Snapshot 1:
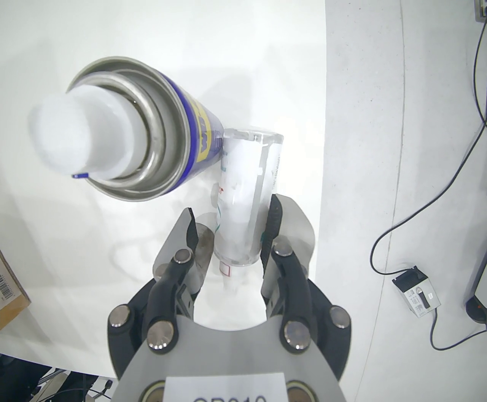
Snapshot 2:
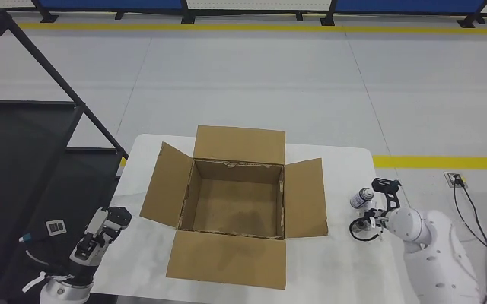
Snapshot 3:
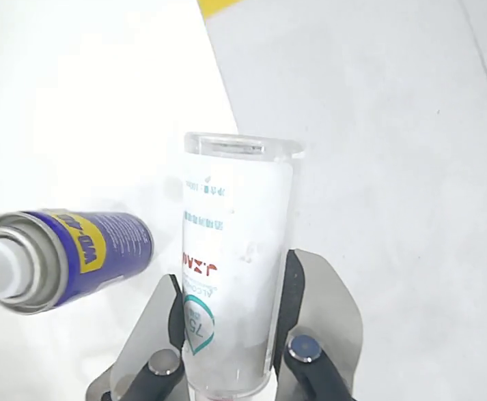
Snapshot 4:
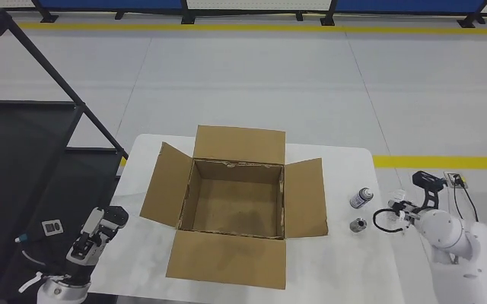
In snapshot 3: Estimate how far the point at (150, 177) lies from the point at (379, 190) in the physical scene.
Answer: 0.635 m
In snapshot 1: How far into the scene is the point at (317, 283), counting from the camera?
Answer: 0.847 m
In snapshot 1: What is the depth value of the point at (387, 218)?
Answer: 0.742 m
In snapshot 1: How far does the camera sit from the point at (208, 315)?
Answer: 0.203 m
